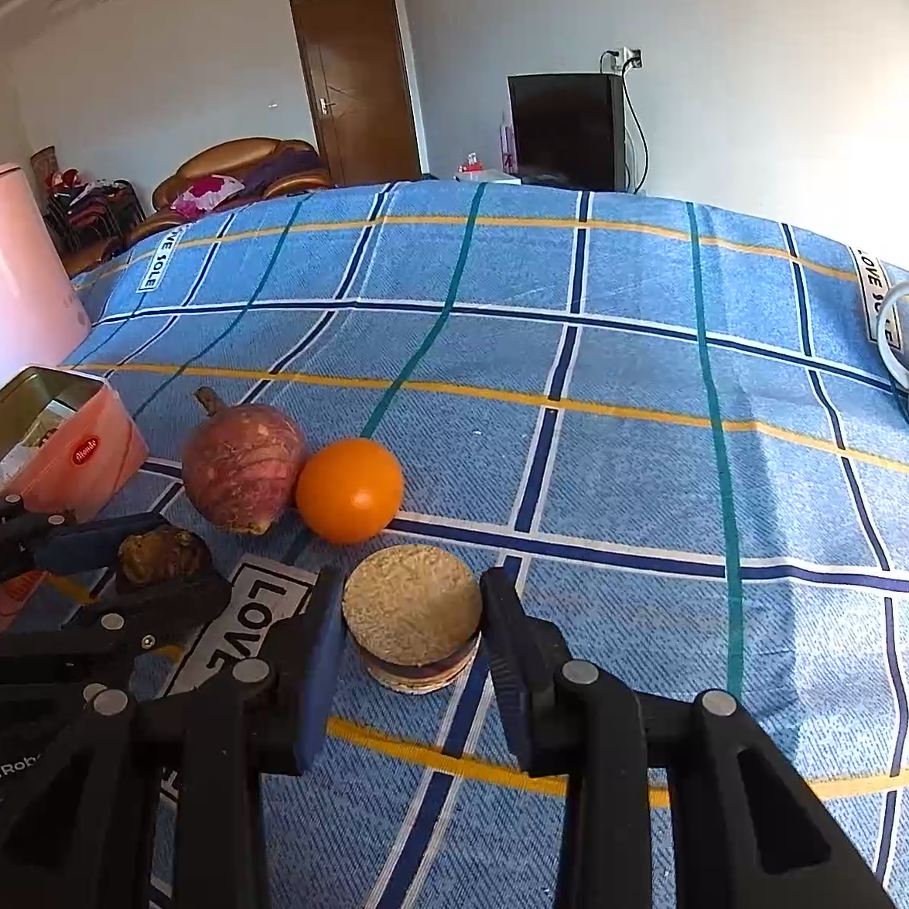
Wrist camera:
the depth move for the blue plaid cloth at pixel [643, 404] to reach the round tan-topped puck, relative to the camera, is closer
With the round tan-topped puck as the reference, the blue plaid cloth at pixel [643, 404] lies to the right in the picture.
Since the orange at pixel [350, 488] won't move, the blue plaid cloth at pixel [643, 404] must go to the left in the image to meet it.
